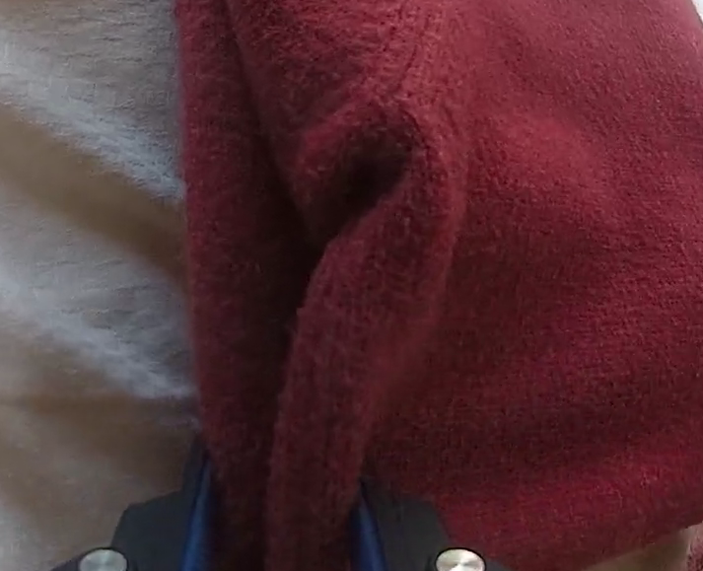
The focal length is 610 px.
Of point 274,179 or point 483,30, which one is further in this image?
point 483,30

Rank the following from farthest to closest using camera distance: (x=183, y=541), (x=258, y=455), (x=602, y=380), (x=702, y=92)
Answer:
(x=702, y=92), (x=602, y=380), (x=258, y=455), (x=183, y=541)

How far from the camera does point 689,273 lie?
16.8 cm

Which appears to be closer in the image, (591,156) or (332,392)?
(332,392)

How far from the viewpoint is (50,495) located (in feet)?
0.337

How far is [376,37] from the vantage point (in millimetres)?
115

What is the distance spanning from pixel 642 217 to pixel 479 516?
10.0cm

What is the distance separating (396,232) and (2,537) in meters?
0.094

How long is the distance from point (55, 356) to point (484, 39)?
0.427 ft

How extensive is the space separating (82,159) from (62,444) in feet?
0.211

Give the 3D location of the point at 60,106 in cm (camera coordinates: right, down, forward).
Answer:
(-6.8, -4.4, 12.8)

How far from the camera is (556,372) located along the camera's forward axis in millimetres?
143

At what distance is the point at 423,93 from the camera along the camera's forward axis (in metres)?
0.111

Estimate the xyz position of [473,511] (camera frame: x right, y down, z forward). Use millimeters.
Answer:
(29, 51, 131)

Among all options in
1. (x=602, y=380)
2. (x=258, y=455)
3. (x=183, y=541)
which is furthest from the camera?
(x=602, y=380)

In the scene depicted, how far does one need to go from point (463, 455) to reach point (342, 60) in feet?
0.288

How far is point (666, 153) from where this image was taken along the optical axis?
0.597ft

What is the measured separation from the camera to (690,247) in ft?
0.564

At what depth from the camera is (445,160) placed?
0.352 ft

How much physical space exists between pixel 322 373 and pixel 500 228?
0.206 ft

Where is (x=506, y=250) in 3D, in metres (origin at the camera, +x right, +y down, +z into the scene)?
(0.037, -0.008, 0.139)

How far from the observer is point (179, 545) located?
8.0cm

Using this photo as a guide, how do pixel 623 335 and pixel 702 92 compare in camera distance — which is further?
pixel 702 92
